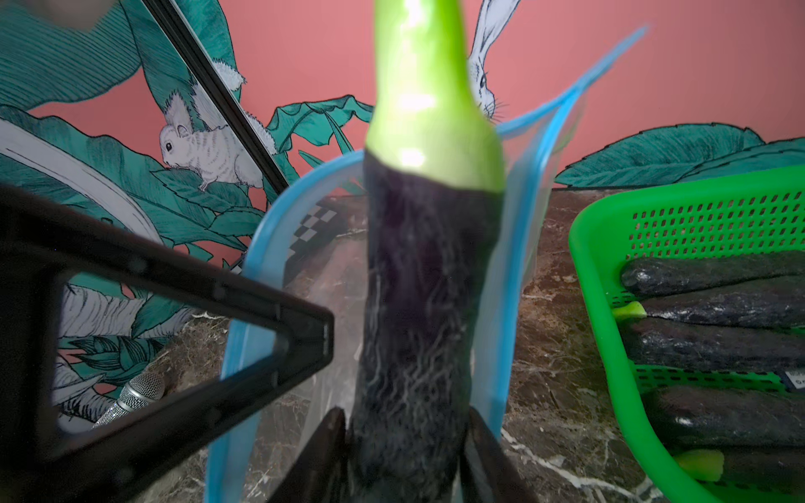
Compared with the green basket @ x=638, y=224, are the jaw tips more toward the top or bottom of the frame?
bottom
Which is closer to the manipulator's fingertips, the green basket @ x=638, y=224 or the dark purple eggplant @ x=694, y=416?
dark purple eggplant
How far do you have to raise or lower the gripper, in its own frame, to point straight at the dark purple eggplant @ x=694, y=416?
down: 10.2 cm
